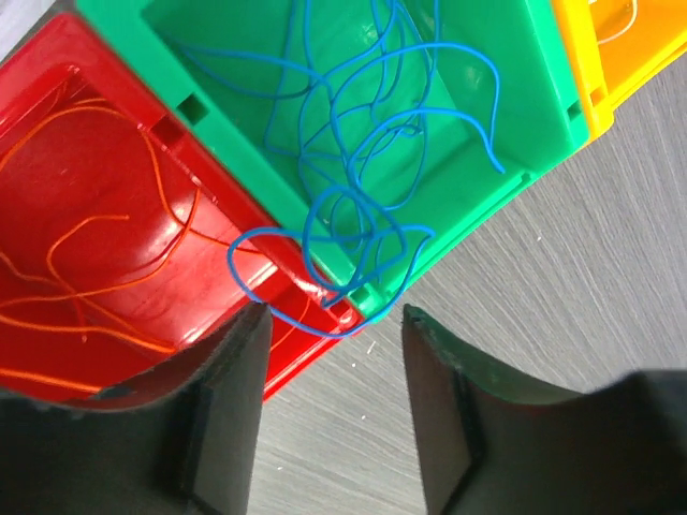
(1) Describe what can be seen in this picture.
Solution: Colored plastic bins sit on a gray surface, with thin cords or cables inside them. The red bin holds orange cords, the green bin holds blue ones, and part of a yellow bin shows at the upper right. Two dark gripper fingers reach in from the bottom, near a loop of blue cord hanging over the edge of the bins.
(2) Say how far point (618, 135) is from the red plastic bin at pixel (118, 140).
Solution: 0.307 m
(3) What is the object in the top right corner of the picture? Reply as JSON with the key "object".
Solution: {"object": "yellow plastic bin"}
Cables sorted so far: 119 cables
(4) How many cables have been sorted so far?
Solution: So far, 119 cables have been sorted.
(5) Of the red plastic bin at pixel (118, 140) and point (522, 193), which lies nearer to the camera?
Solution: the red plastic bin at pixel (118, 140)
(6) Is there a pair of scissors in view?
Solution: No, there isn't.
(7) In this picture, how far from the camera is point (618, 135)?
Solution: 0.287 m
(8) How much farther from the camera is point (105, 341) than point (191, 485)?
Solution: 0.148 m
